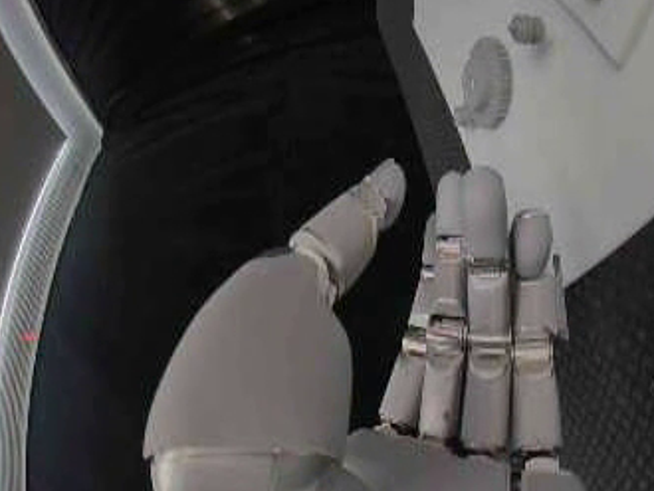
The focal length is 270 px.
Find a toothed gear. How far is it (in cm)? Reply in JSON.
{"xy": [486, 78], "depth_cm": 16.8}
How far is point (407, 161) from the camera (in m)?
0.899
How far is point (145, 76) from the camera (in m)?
1.131
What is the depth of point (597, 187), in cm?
11.2
